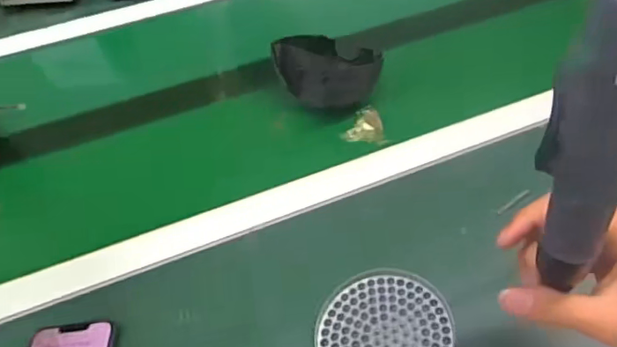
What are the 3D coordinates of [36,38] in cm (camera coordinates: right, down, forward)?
(-38.1, -19.4, 82.4)

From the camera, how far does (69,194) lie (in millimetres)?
612

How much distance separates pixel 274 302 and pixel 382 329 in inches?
4.55

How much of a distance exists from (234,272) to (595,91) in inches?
15.21

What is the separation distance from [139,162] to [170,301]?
0.207m

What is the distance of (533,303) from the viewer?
0.921 ft

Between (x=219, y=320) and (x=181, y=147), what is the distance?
0.236 metres

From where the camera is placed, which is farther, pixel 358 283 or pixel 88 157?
pixel 88 157

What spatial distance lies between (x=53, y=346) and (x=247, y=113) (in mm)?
316

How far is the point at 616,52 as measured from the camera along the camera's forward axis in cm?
17.0

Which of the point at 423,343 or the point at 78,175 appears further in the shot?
the point at 78,175

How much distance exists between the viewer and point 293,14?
91.0 centimetres

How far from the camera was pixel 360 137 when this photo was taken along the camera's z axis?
1.947ft

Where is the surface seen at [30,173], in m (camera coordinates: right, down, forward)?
(-0.281, 0.000, 0.594)

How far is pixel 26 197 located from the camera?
0.592 metres

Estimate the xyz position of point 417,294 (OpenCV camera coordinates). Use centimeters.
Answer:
(9.7, 10.7, 44.7)

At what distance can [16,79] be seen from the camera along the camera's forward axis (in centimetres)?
96.8

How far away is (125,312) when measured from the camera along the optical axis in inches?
19.01

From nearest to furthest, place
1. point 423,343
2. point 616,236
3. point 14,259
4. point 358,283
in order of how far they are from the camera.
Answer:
point 616,236 → point 423,343 → point 358,283 → point 14,259

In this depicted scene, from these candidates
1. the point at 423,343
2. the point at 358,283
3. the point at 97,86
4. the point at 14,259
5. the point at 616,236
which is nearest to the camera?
the point at 616,236

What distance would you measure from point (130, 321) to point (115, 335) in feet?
0.051

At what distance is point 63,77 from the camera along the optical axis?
99.8cm

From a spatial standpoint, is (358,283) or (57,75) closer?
(358,283)
